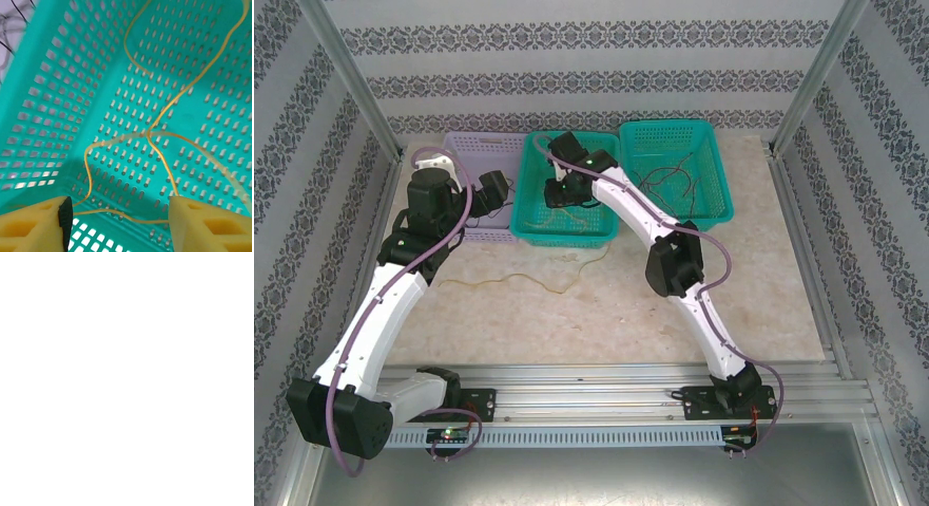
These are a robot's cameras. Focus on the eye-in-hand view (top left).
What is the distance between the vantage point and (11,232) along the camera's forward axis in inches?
2.72

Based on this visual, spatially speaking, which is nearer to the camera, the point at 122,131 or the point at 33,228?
the point at 33,228

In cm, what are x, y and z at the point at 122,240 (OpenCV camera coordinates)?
(-0.4, 11.7, 20.9)

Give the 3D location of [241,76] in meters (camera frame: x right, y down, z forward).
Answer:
(0.116, -0.050, 0.209)

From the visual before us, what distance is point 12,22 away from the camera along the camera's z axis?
10.61 inches

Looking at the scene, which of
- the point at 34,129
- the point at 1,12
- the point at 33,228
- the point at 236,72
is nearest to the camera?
the point at 33,228

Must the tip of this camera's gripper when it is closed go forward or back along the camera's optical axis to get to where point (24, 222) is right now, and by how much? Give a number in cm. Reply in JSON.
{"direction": "back", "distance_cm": 2.3}

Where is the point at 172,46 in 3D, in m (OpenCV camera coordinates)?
(0.050, -0.086, 0.225)

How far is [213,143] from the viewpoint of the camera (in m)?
0.209

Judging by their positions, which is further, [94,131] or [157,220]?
[94,131]

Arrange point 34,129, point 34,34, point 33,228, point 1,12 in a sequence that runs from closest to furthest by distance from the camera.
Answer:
point 33,228
point 34,34
point 34,129
point 1,12

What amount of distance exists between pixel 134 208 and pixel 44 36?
0.181 meters

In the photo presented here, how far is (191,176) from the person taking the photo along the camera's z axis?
212 millimetres

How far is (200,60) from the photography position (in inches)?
8.59

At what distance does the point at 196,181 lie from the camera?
209 mm

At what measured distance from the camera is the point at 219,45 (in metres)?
0.216

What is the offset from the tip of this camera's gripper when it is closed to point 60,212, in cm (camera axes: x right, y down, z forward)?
(-2.3, -0.3, -1.5)

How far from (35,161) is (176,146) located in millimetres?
140

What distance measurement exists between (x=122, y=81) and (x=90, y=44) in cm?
5.9

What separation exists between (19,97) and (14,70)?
1.9 centimetres

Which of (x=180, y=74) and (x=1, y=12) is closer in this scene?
(x=180, y=74)

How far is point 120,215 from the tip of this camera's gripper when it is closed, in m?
0.142

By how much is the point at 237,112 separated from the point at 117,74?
0.130 m

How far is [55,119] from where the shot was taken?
18.9 centimetres

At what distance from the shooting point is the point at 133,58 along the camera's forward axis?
0.764 feet

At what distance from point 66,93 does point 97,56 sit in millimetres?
50

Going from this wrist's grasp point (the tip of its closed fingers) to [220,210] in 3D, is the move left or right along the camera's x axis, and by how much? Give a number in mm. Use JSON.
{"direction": "right", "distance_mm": 37}
